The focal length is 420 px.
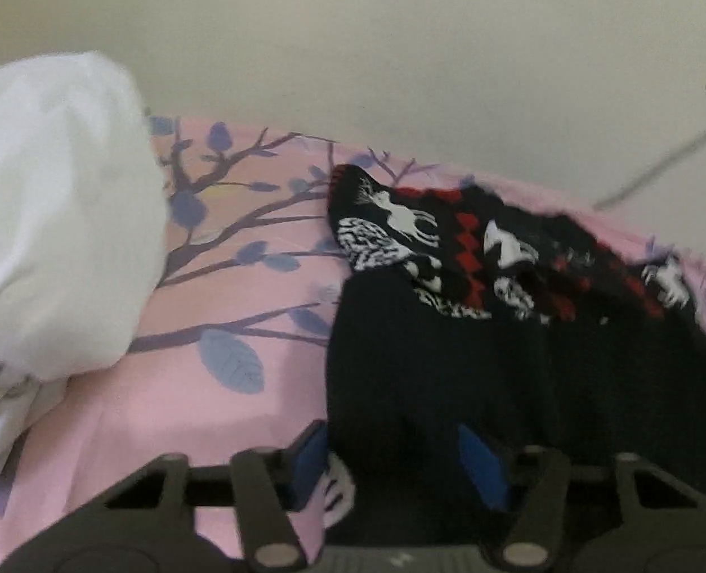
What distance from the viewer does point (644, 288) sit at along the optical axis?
0.333 metres

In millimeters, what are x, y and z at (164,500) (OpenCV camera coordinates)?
(-40, 42, 71)

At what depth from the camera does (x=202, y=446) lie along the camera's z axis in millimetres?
168

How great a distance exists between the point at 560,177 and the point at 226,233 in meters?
0.366

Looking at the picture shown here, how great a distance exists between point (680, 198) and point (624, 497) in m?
0.546

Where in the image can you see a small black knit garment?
(503,351)

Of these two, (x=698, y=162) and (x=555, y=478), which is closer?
(x=555, y=478)

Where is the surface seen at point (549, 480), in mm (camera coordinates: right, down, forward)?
(41, 40, 74)

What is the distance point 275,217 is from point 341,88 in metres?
0.163

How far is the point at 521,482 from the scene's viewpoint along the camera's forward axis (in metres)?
0.085

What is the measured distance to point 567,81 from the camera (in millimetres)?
354

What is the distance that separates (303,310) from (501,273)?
129 mm

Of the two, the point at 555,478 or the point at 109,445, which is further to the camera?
the point at 109,445

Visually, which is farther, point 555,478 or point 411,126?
point 411,126

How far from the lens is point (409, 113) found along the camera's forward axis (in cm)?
39.6

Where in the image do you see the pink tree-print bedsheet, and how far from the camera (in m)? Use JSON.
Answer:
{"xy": [176, 416], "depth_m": 0.175}

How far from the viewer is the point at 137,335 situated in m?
0.203

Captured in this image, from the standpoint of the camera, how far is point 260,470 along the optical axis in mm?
86

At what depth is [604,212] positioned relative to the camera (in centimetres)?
45.1
